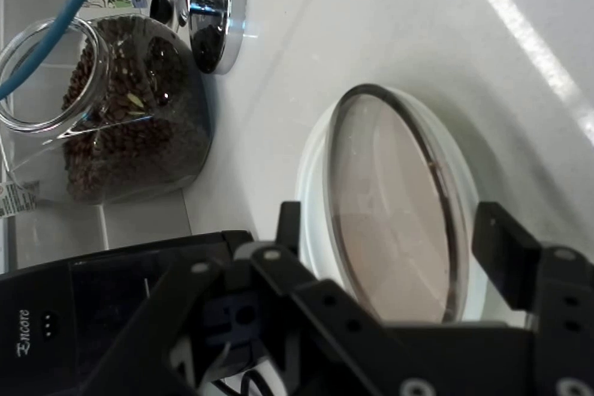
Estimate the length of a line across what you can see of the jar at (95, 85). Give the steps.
True span ≈ 19.2 cm
Edge pixels: (82, 20), (119, 199)
Span in the image = √((119 - 82)² + (199 - 20)²) = 183 px
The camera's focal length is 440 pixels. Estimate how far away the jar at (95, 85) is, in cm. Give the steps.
Depth = focal length × true span / span in the image = 440 × 19.2 / 183 = 46.2 cm
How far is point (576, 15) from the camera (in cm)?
15.1
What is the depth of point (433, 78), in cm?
20.8
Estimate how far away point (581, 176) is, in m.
0.153
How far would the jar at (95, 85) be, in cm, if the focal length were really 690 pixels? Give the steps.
Depth = focal length × true span / span in the image = 690 × 19.2 / 183 = 72.4 cm
